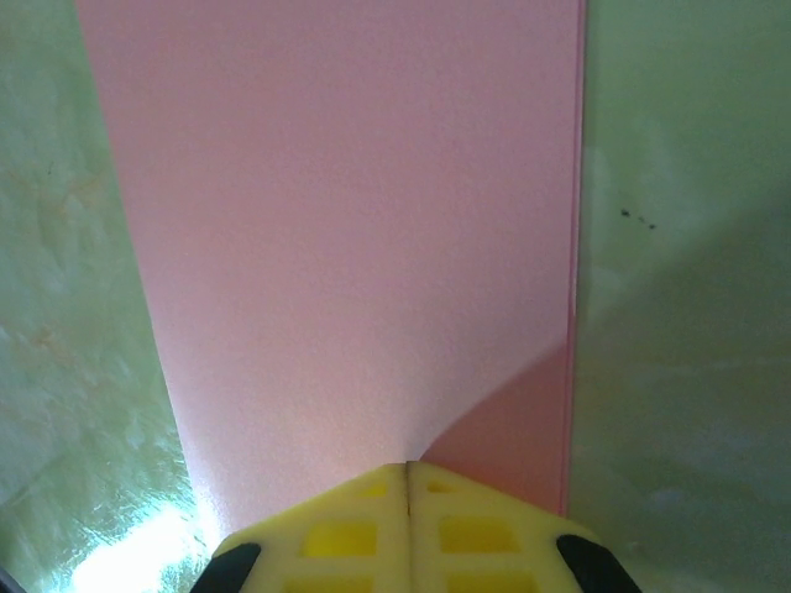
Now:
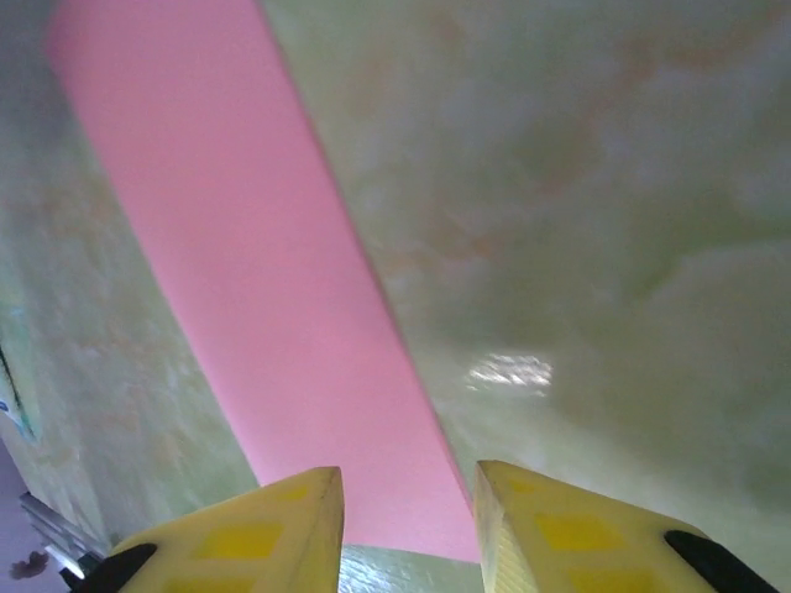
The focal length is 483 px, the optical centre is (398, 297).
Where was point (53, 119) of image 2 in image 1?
[42, 23]
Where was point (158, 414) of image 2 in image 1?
[91, 452]
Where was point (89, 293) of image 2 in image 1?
[22, 270]
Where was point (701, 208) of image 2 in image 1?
out of view
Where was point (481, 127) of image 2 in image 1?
out of view
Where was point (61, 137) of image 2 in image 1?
[48, 57]
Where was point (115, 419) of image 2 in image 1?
[9, 412]
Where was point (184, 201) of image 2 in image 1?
[273, 284]
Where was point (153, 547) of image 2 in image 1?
on the gripper
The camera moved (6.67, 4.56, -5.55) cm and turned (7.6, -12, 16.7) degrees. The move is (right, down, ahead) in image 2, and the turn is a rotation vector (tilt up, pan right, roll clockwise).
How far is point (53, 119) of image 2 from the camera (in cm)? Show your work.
Same point in image 1: (42, 23)
Lens distortion: small
Corrected for the turn = (42, 23) rotated by (-7.6, 12, -16.7) degrees = (148, 208)
Parallax in x = 148 - 53 = 95 px
Pixels from centre = 148 - 398 = -250 px
Depth = (focal length * move right - pixels from centre * move ahead) / parallax = (483 * 6.67 - (-250) * (-5.55)) / 95 = (3221.61 - 1387.5) / 95 = 1834.11 / 95 = 19.3 cm
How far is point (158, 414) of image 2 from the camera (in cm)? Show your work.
Same point in image 1: (91, 452)
Lens distortion: small
Corrected for the turn = (91, 452) rotated by (-7.6, 12, -16.7) degrees = (265, 574)
Parallax in y = 574 - 414 = 160 px
Pixels from centre = 574 - 297 = 277 px
Depth = (focal length * move down - pixels from centre * move ahead) / parallax = (483 * 4.56 - 277 * (-5.55)) / 160 = (2202.48 - (-1537.35)) / 160 = 3739.83 / 160 = 23.4 cm
